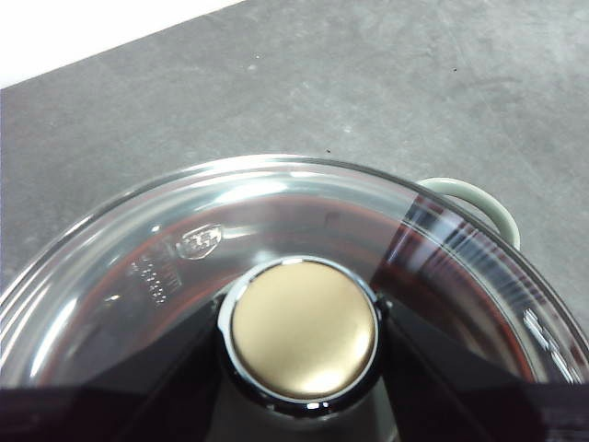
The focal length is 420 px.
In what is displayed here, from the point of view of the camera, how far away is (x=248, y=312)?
111 millimetres

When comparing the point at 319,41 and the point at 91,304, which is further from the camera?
the point at 319,41

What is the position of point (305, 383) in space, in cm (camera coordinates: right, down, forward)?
(0.1, 3.9, 10.1)

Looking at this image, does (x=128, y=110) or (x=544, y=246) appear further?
(x=128, y=110)

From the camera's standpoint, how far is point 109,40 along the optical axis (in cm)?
51.7

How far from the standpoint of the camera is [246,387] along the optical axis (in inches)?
4.02

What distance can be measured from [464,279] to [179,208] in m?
0.145

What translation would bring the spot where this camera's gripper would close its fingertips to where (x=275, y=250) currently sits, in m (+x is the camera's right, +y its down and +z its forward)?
(-0.013, -0.012, 0.084)

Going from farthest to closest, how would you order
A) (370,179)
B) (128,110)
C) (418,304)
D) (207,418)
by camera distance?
(128,110) > (370,179) > (418,304) > (207,418)

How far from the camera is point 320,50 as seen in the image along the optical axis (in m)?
0.538

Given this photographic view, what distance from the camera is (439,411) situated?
8.8 centimetres

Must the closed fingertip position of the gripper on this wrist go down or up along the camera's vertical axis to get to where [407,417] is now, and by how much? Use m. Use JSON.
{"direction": "down", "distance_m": 0.023}

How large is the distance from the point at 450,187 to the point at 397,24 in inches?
16.51

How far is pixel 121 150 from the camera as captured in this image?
414mm

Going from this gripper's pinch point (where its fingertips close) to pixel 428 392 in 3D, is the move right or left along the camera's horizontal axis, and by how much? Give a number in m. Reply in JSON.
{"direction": "right", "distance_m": 0.028}

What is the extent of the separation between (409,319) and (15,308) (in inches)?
6.35

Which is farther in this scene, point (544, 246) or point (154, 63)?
point (154, 63)

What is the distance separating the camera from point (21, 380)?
16.4 centimetres

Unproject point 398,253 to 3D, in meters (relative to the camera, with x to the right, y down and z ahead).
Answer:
(0.050, 0.017, 0.215)

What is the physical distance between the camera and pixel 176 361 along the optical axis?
9.1 cm

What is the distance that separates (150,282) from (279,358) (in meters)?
0.116

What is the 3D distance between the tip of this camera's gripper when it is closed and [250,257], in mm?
86

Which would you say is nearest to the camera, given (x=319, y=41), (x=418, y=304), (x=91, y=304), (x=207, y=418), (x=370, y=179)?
(x=207, y=418)

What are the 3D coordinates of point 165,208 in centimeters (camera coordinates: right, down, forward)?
(-6.8, -0.7, 21.0)

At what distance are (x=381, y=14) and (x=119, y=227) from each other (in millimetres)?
539

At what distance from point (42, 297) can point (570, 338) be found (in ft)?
0.728

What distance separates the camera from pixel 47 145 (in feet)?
1.359
